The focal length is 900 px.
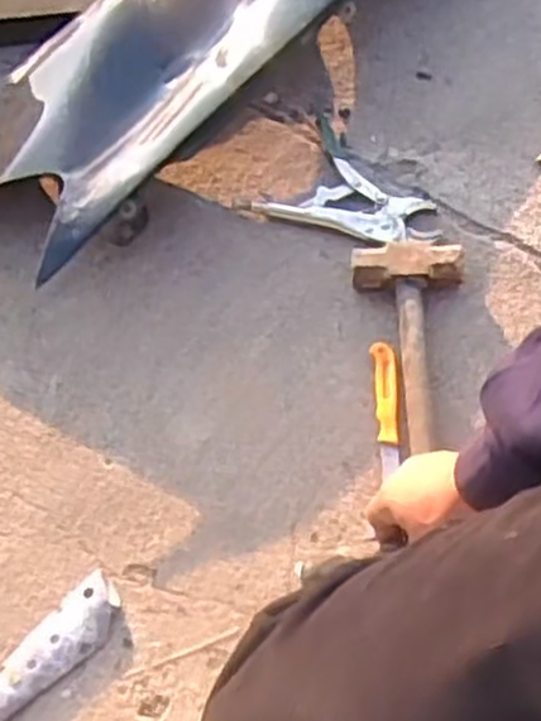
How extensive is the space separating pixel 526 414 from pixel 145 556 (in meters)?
0.417

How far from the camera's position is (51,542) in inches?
32.81

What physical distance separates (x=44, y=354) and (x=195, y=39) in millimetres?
367

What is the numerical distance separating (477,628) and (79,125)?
694 mm

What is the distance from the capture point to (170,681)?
0.777 m

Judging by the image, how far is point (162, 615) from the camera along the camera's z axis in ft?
2.630

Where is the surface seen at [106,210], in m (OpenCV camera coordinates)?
(-0.158, -0.149, 0.891)

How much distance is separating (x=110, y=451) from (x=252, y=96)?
1.450 feet

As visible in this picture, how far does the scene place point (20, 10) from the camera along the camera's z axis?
1.052 m

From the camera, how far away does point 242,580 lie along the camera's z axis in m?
0.805

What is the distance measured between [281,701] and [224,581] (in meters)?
0.370

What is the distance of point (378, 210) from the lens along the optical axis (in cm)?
93.8

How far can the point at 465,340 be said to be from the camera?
88.1cm

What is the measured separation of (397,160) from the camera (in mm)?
978

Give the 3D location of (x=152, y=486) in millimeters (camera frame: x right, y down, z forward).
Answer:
(-105, 113, 846)

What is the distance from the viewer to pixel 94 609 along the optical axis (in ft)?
2.601

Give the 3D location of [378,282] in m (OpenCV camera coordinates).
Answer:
(0.110, -0.080, 0.893)

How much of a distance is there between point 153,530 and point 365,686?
0.431m
